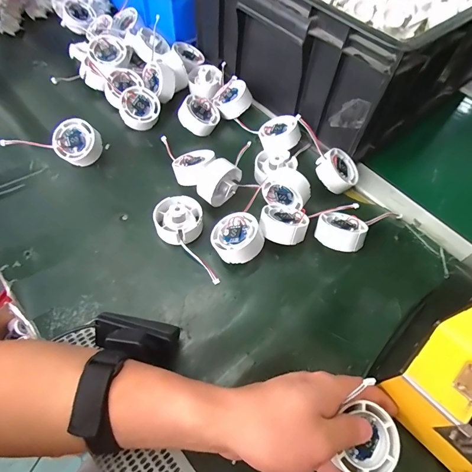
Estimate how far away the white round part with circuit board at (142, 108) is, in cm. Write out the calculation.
Edges: (140, 86), (140, 131)
Physical size ≈ 6.5 cm
Size in pixels = 131 − 86 = 45 px
Focal length ≈ 330 px
Depth = focal length × physical size ÷ size in pixels = 330 × 6.5 ÷ 45 = 47.7 cm
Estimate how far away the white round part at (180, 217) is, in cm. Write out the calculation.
Edges: (152, 220), (202, 220)
Physical size ≈ 5.8 cm
Size in pixels = 202 − 152 = 50 px
Depth = focal length × physical size ÷ size in pixels = 330 × 5.8 ÷ 50 = 38.3 cm
